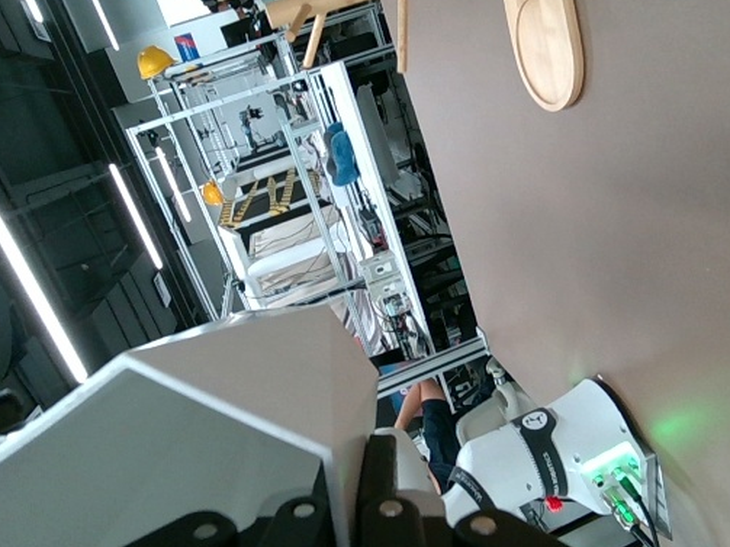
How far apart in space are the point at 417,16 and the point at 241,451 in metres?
1.06

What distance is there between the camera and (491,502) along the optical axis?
799 mm

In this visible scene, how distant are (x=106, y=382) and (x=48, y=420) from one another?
0.01 metres

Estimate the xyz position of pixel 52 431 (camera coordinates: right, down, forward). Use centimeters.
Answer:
(-7.5, 3.8, 14.0)

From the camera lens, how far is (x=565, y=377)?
39.81 inches

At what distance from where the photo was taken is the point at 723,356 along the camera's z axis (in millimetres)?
531

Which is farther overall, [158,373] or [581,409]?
[581,409]

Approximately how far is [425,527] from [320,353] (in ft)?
0.19

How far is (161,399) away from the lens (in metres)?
0.16

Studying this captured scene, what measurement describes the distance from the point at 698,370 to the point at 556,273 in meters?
0.32

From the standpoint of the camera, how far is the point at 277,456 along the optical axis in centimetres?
18.8

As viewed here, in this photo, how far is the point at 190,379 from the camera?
13.7cm

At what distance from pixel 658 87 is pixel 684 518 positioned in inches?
23.50

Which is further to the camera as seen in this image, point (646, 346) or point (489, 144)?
point (489, 144)

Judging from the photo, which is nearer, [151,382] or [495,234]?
[151,382]

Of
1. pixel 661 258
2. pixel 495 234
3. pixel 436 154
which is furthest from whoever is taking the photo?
pixel 436 154

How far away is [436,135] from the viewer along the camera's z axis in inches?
49.51

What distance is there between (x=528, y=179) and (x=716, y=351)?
38.6 centimetres

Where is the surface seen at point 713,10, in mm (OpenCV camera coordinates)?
(257, -194, 391)

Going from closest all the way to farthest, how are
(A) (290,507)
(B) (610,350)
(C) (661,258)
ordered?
(A) (290,507)
(C) (661,258)
(B) (610,350)

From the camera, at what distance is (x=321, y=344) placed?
166mm

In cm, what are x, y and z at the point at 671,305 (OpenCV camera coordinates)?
(33.2, 3.5, 58.9)

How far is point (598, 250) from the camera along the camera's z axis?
707 mm
